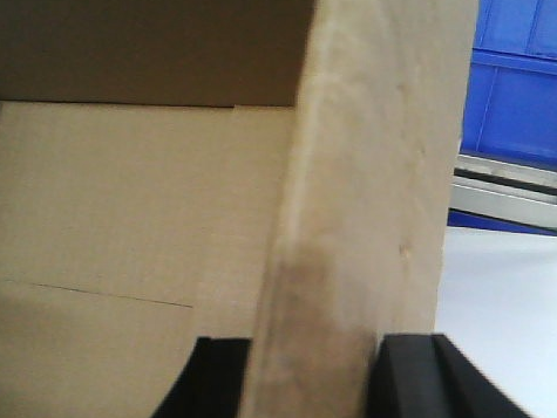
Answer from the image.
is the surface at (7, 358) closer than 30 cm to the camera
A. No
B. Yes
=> A
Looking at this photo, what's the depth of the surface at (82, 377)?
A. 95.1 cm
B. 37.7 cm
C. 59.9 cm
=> B
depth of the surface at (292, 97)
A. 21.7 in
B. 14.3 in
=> B
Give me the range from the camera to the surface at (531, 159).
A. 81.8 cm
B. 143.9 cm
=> A
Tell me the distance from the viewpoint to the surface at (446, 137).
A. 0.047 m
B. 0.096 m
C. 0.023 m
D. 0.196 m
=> D
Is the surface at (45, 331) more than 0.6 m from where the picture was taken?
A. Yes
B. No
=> B
